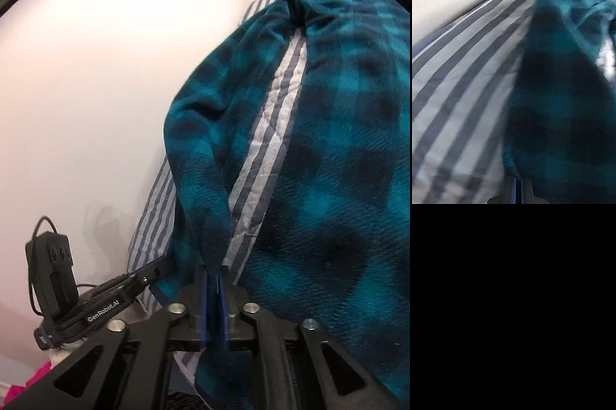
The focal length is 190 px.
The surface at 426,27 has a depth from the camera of 18.3 cm.
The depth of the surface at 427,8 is 16.9 cm.
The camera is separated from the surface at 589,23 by 24.8 cm.
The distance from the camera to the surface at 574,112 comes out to 15.5 cm.
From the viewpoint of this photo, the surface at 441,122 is 12.9 cm away.
